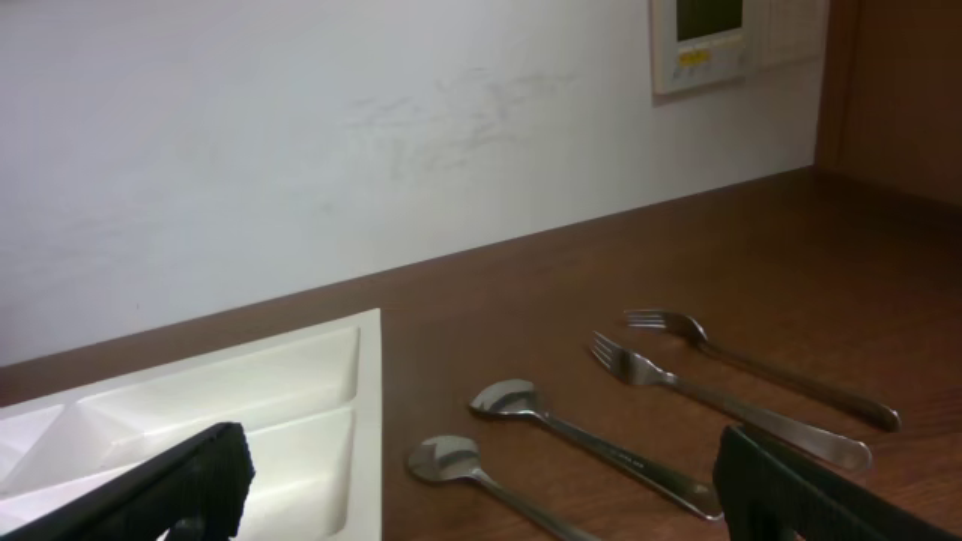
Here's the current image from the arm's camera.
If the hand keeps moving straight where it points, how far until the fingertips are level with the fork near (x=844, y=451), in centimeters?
13.7 centimeters
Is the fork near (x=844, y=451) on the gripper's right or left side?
Right
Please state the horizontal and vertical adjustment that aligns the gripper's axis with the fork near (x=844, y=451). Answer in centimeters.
Right by 20.9 centimeters / down by 13.8 centimeters
